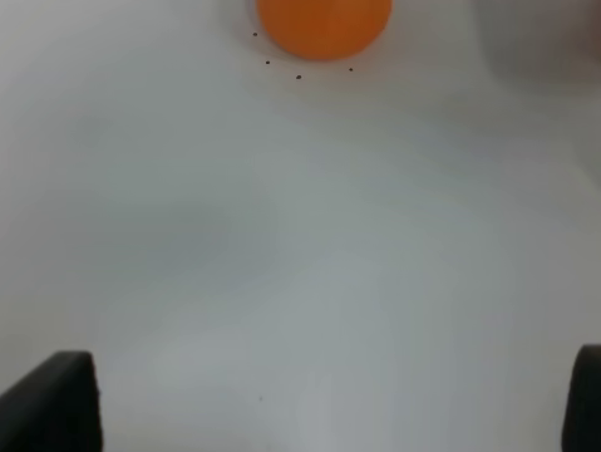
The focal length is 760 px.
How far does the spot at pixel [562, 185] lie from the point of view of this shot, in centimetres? approx. 41.6 centimetres
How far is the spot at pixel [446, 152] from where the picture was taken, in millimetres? approx. 430 millimetres
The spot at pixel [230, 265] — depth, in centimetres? approx. 38.9 centimetres
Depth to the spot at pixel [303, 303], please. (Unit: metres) approx. 0.377 metres
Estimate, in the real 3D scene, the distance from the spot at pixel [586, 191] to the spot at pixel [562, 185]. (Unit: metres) approx. 0.013 metres
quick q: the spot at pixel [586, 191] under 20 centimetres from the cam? no
